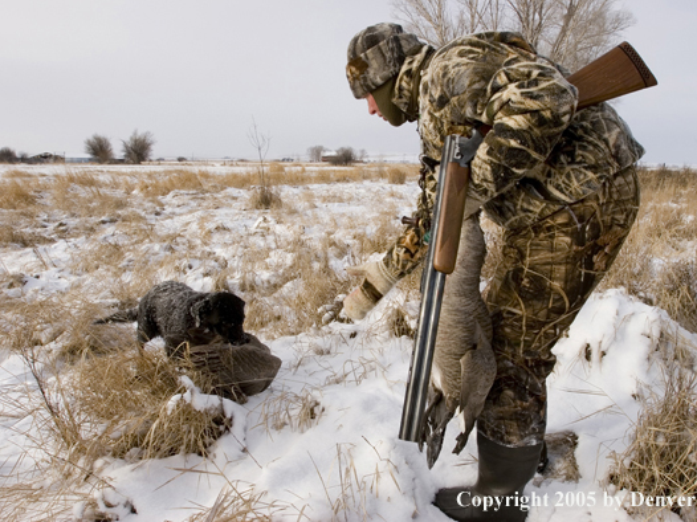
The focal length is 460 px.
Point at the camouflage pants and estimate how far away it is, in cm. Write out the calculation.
Pixel: (546, 301)
Edges: (488, 436), (628, 168)
Size in pixels = √((628 − 488)² + (436 − 168)²) = 302 px
Real size ≈ 71.0 cm
Depth = focal length × real size ÷ size in pixels = 460 × 71.0 ÷ 302 = 108.1 cm
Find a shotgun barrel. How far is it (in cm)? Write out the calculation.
Pixel: (436, 273)
Edges: (407, 440), (473, 130)
Size in pixels = √((473 − 407)² + (440 − 130)²) = 317 px
Real size ≈ 67.4 cm
Depth = focal length × real size ÷ size in pixels = 460 × 67.4 ÷ 317 = 97.8 cm
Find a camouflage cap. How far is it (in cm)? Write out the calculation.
Pixel: (378, 56)
Edges: (350, 84), (406, 32)
Size in pixels = √((406 − 350)² + (84 − 32)²) = 76 px
Real size ≈ 19.9 cm
Depth = focal length × real size ÷ size in pixels = 460 × 19.9 ÷ 76 = 120.4 cm
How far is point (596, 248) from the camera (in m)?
1.034
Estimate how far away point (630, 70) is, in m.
0.922
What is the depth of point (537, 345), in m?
1.125
